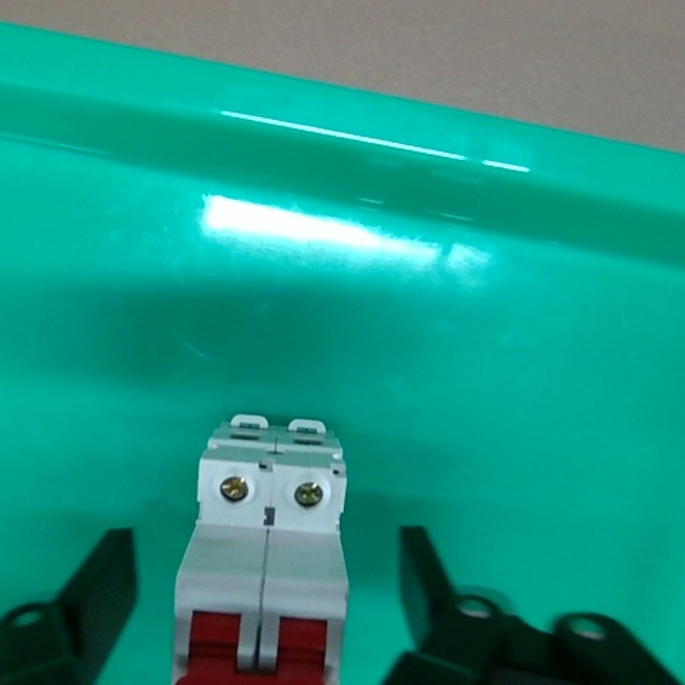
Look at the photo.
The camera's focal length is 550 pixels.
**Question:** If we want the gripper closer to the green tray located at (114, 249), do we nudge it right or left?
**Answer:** left

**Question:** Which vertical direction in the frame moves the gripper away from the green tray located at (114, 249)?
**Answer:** down

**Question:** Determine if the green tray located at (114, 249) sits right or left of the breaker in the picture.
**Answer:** left

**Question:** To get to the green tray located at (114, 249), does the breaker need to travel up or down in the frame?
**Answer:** up

